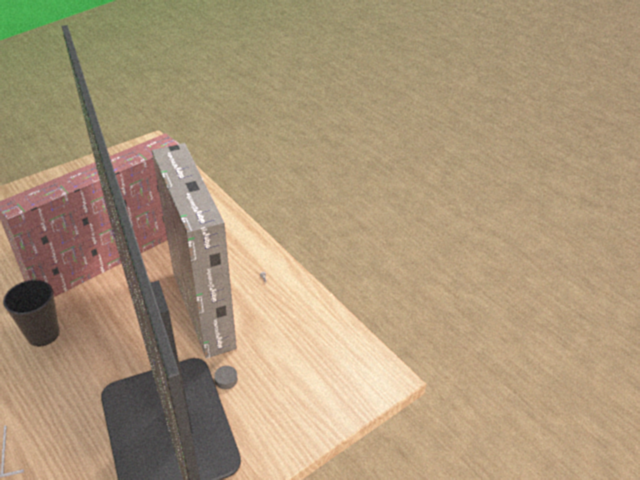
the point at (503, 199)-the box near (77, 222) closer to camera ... the box near (77, 222)
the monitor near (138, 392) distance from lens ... 1029 mm
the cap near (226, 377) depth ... 1047 mm
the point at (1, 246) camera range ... 1279 mm
